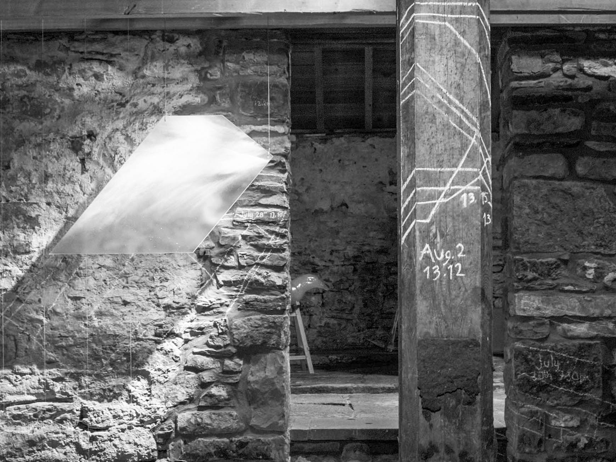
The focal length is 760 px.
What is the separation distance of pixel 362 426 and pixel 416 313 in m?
1.81

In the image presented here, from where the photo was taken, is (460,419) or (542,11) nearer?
(460,419)

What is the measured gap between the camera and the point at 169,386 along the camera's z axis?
3.10m

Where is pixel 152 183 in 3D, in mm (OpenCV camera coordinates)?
(-610, -185, 3031)

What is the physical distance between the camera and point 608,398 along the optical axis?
3.01 m

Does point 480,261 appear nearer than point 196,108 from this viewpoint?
Yes

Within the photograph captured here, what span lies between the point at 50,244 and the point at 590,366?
2261 mm

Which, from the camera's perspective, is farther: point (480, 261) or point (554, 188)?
point (554, 188)

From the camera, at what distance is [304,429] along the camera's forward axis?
10.8 feet

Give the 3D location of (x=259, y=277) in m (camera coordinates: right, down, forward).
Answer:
(-0.19, 0.19, 3.09)

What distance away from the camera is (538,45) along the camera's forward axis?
3112 millimetres

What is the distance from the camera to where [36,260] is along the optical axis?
3172 mm

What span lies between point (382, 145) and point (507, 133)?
12.9 feet

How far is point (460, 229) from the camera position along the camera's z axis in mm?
1663

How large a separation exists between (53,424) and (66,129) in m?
1.21

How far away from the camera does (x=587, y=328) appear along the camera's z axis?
3.01 metres

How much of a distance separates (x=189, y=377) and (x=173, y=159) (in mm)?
882

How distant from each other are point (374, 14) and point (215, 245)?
110cm

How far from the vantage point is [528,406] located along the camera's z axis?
9.86 ft

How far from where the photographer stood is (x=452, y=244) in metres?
1.66

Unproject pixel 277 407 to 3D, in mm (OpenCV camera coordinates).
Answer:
(-125, 723, 3062)
